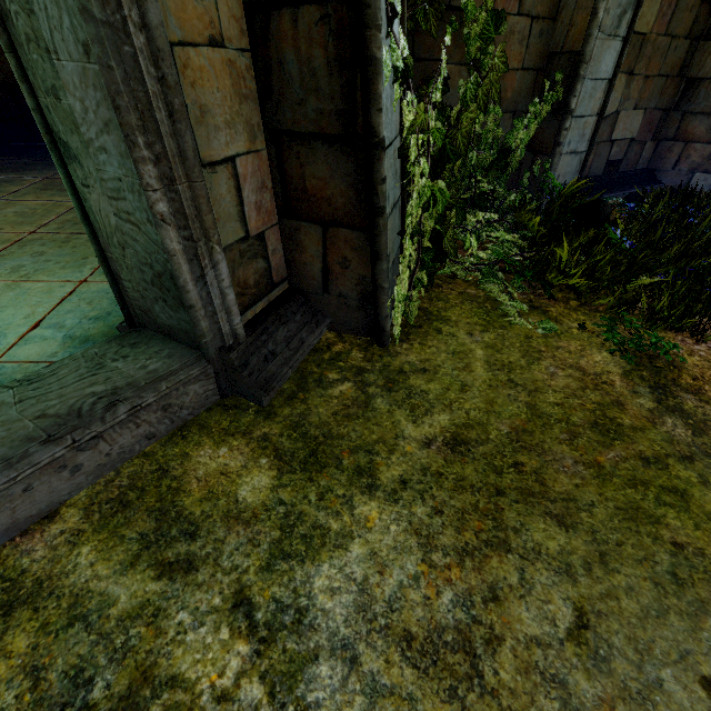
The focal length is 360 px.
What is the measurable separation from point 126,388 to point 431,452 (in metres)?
1.70

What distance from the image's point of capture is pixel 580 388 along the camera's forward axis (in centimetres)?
230

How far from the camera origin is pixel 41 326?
272 centimetres

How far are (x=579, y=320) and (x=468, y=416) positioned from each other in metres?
1.50

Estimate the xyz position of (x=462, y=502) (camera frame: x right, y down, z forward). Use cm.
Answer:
(54, 74, 178)

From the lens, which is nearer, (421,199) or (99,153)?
(99,153)

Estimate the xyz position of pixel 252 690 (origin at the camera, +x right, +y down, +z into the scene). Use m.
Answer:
(-0.36, 1.17, 1.24)

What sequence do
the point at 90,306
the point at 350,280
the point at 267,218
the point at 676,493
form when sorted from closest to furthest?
the point at 676,493 → the point at 267,218 → the point at 350,280 → the point at 90,306

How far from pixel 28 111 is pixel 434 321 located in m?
9.27

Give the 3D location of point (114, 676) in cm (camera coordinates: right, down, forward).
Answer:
(-86, 114, 127)

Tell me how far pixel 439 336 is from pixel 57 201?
5.51 m

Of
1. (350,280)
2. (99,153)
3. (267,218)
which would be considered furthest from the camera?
(350,280)

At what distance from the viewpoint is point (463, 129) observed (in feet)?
7.54

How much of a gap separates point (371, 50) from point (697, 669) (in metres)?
2.79

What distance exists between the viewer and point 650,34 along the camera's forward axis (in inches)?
194

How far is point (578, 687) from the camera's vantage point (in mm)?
1234

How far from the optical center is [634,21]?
3980 millimetres

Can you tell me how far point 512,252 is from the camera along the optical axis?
11.0ft

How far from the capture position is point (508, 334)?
2.74 m

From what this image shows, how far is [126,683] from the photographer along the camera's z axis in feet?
4.11

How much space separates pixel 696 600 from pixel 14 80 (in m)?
11.1

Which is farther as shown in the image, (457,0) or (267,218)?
(457,0)

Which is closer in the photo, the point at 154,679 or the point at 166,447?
the point at 154,679
